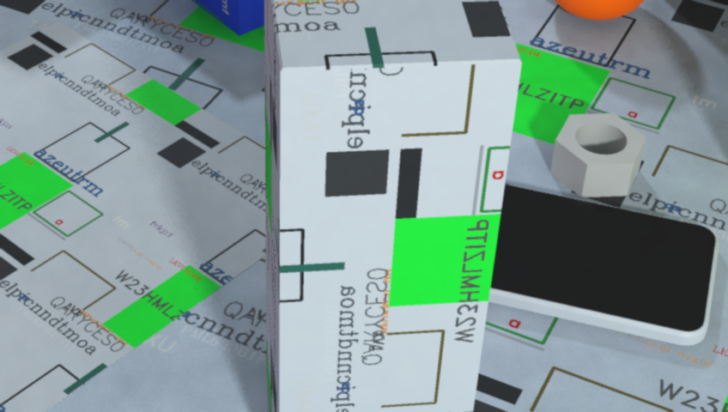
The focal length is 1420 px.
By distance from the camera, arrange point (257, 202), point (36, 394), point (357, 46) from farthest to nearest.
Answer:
point (257, 202) → point (36, 394) → point (357, 46)

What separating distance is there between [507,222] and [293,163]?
233mm

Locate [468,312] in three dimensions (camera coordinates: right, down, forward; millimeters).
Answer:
(36, 36, 483)

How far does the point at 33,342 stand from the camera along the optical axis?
589 mm

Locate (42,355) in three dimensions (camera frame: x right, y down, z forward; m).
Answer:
(-0.132, 0.062, 0.584)

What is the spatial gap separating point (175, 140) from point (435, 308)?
252 millimetres

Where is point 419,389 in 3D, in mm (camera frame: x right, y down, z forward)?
(20, 65, 507)

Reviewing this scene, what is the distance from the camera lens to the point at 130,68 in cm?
73.7

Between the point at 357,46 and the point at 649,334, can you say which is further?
the point at 649,334

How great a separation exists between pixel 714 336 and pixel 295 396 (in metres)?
0.205

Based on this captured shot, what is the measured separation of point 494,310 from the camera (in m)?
0.615

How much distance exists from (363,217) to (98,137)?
27.9cm

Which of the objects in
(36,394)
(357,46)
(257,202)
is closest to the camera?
(357,46)

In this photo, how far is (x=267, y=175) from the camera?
50.7cm

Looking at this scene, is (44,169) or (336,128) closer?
(336,128)

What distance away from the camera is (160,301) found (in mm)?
610

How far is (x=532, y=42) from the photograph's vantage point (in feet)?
2.530

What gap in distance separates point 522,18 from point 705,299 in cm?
23.5

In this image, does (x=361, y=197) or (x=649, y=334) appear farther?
(x=649, y=334)

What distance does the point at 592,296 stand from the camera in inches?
24.09

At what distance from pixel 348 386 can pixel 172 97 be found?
266 millimetres

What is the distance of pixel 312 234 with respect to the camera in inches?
17.76

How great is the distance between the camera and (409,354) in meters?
0.494
